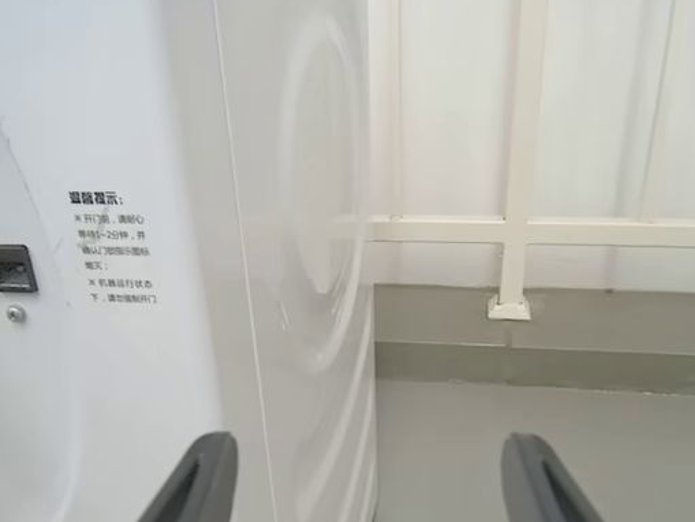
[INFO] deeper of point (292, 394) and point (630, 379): point (630, 379)
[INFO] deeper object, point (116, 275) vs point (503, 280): point (503, 280)
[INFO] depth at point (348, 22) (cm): 48.7
